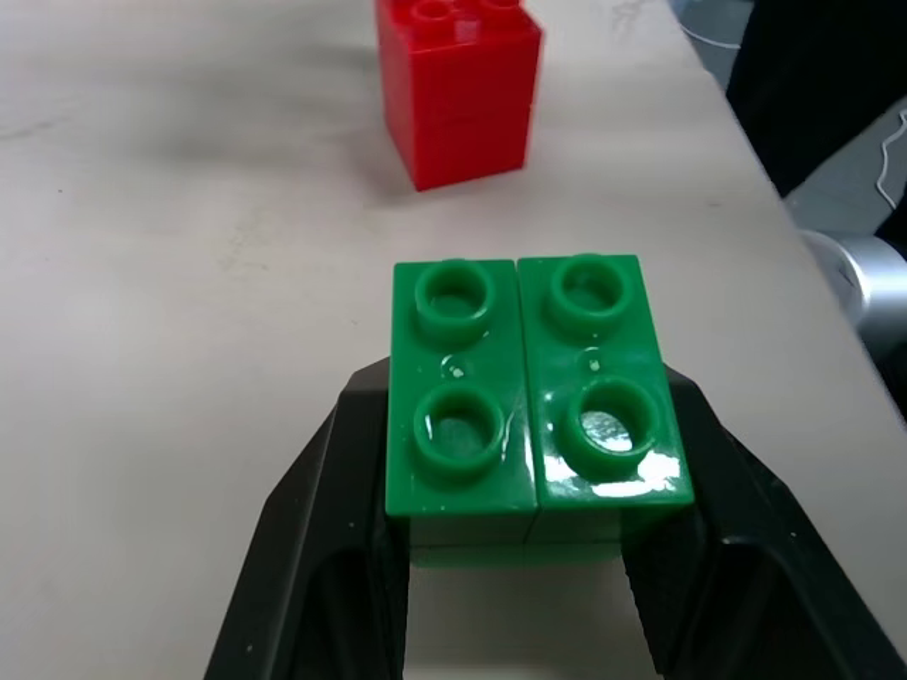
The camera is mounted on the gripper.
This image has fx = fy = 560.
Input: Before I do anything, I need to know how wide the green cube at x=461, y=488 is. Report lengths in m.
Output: 0.016
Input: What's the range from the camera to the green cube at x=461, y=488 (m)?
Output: 0.062
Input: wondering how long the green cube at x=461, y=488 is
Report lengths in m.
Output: 0.036
